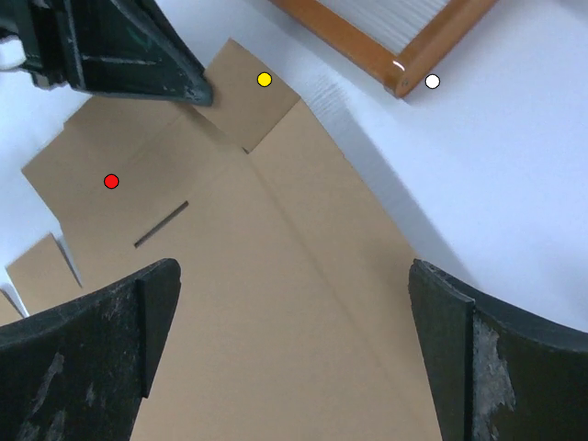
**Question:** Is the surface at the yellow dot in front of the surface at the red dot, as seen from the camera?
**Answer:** yes

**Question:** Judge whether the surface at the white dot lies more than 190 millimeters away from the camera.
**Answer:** yes

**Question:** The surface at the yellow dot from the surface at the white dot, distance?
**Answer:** 124 millimeters

